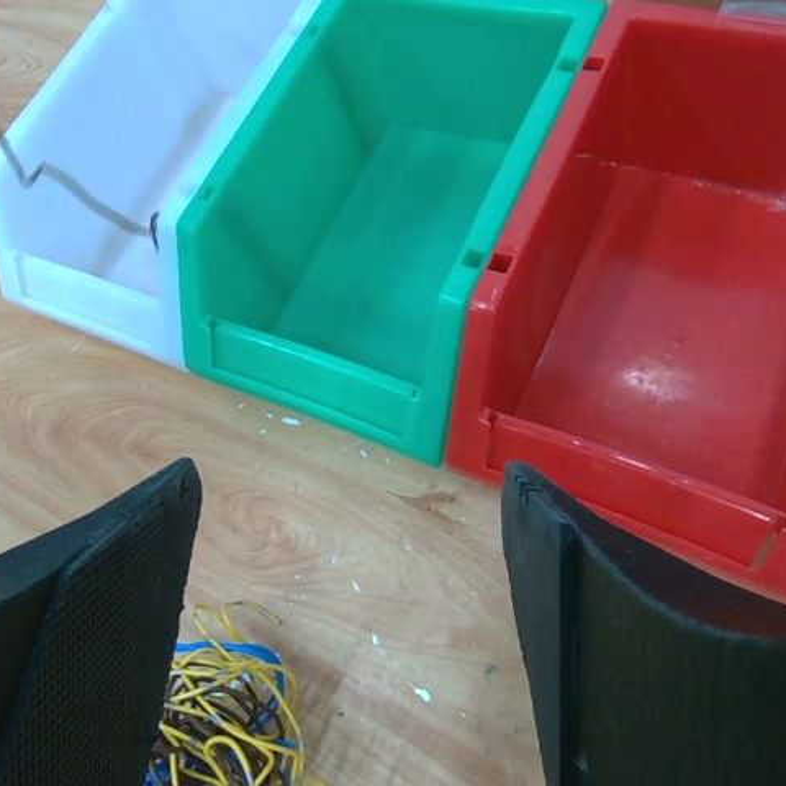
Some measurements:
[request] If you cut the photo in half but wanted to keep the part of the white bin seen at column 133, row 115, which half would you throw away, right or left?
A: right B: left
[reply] A
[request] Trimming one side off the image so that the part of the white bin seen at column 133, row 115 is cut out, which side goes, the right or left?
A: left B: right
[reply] A
